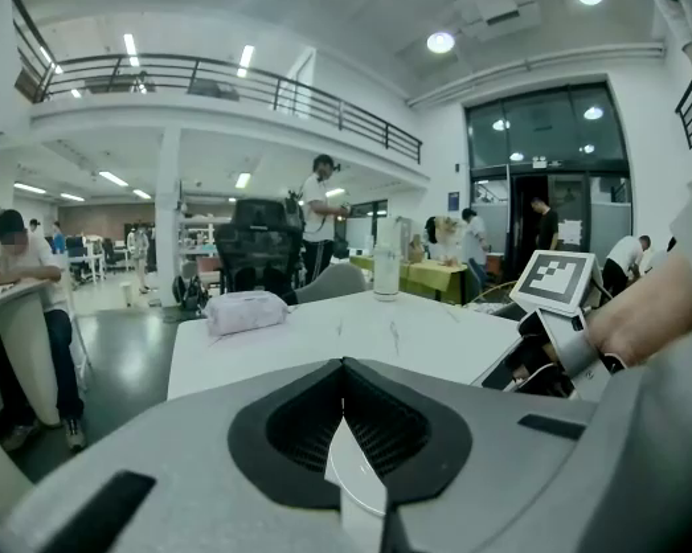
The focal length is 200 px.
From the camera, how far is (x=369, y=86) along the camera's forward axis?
3.705m

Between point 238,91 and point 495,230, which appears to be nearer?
point 238,91

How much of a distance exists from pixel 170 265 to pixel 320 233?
2.041 meters

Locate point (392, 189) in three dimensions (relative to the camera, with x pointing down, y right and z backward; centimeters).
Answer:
(-266.8, 145.5, -580.7)

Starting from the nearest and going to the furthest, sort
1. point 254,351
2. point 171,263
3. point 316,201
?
1. point 254,351
2. point 316,201
3. point 171,263

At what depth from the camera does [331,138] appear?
3.122 metres

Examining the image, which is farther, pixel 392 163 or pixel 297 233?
pixel 392 163

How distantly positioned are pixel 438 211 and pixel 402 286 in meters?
4.175

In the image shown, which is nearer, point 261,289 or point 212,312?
point 212,312

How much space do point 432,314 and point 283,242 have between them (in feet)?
3.144

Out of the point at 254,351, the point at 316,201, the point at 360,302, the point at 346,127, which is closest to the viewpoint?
the point at 254,351

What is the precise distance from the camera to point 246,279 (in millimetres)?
1200

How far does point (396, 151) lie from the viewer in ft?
14.476

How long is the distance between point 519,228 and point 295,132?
511.6 cm

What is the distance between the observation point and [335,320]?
49.7cm

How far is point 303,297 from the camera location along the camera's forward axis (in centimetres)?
124.0

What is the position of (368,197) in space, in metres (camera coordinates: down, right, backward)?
(-2.716, 0.796, -6.596)

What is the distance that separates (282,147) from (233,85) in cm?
139.5

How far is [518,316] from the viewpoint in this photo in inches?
21.74

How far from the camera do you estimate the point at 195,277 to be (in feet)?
7.077

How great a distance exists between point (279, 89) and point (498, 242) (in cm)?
566.9

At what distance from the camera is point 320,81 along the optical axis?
301.4 cm

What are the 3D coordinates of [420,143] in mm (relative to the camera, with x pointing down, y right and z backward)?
(-3771, 2168, -4886)
